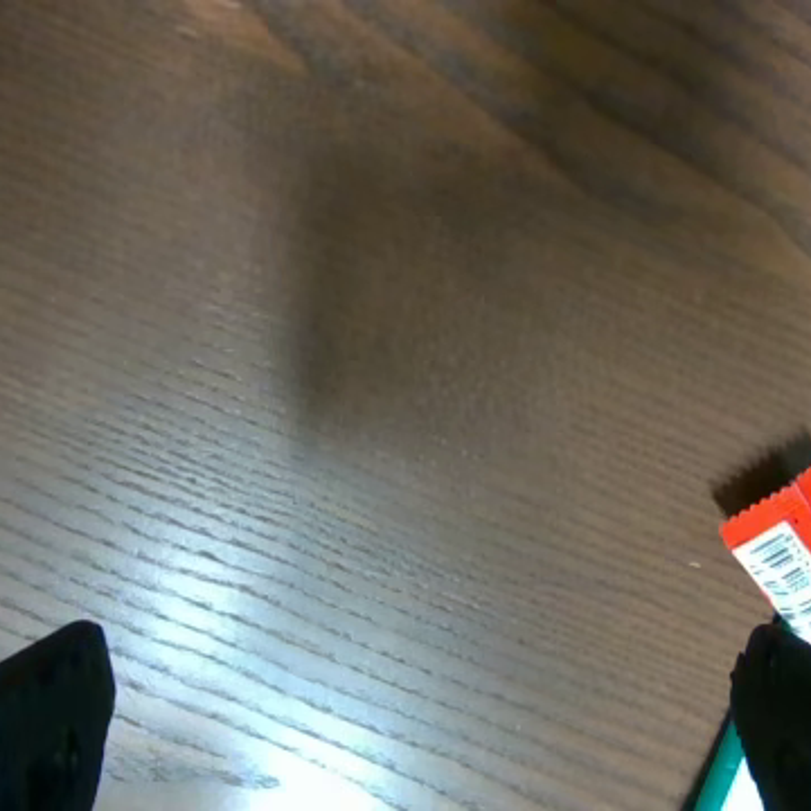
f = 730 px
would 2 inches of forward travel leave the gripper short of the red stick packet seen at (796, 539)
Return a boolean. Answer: True
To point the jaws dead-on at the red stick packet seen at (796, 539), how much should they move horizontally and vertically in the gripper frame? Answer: 3.9 inches to the right, then 1.7 inches down.
